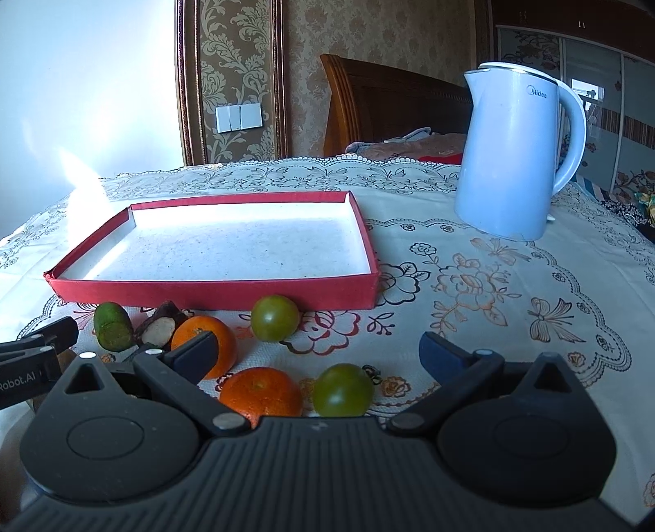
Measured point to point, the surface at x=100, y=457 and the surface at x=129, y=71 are 102.5 cm apart.
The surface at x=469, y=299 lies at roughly 24.3 cm from the camera.
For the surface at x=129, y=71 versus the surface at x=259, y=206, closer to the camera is the surface at x=259, y=206.
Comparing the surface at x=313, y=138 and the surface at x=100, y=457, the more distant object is the surface at x=313, y=138.
